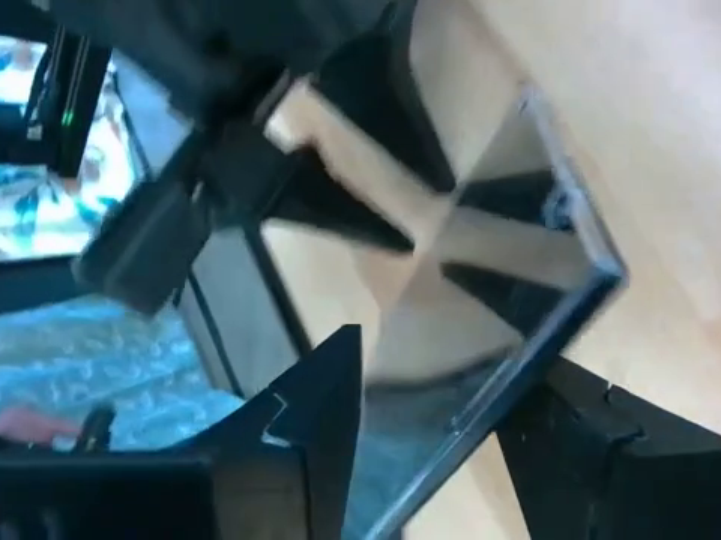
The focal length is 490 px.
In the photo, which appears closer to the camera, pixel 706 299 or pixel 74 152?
pixel 706 299

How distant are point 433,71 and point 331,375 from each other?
171 mm

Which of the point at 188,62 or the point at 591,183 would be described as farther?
the point at 591,183

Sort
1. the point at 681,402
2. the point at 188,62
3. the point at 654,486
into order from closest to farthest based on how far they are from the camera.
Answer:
the point at 654,486 → the point at 188,62 → the point at 681,402

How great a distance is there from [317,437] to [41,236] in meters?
1.921

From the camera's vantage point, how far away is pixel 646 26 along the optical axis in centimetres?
14.9

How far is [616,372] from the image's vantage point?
0.169 meters

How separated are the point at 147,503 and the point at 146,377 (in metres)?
1.711

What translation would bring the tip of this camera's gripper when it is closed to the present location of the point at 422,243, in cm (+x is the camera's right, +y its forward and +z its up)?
(1.2, 11.6, 3.1)

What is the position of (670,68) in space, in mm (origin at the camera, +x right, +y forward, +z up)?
(97, 146, 63)

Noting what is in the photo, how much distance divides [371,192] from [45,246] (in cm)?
175.0

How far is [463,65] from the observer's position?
0.199 m

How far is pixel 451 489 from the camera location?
0.231 meters

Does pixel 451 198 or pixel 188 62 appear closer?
pixel 188 62

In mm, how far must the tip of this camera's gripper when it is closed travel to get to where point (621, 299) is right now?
94

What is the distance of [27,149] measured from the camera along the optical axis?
517mm

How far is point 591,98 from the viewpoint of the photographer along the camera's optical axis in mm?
164

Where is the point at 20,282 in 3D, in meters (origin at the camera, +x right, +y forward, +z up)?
(-1.043, 1.546, -0.039)

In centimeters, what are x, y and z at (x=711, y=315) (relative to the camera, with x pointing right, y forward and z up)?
(11.0, 14.6, -1.4)

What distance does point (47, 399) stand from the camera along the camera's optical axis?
57.27 inches

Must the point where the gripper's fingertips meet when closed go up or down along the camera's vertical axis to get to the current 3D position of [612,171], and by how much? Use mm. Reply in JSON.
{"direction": "up", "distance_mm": 53}

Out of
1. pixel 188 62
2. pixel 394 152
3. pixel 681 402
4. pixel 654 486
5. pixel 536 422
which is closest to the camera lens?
pixel 654 486

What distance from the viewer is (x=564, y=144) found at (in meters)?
0.173

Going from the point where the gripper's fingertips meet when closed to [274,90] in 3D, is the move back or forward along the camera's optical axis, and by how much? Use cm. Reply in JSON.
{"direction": "forward", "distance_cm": 4.4}

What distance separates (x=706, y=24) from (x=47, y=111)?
564mm

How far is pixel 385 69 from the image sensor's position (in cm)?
16.9

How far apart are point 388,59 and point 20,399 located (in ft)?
5.451
